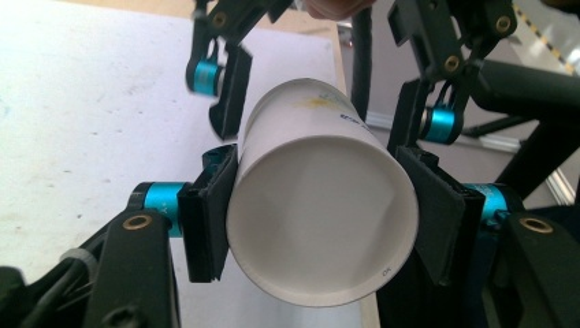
* **depth offset the point at 283,312 relative to the cup at 320,224:** 4.0 in.
* **camera-to-point at 443,227 distance:** 3.1 in.
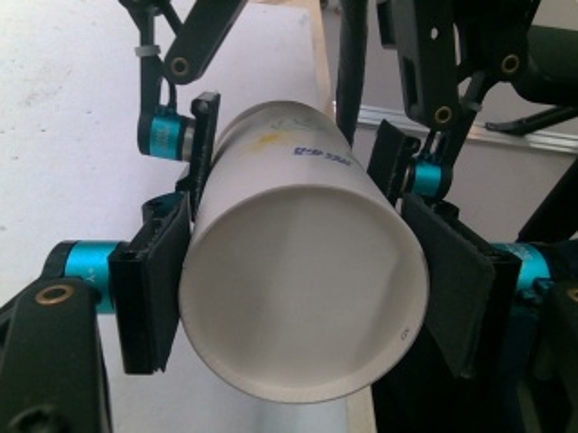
* **camera-to-paper cup at 302,271 distance:** 3.2 in.
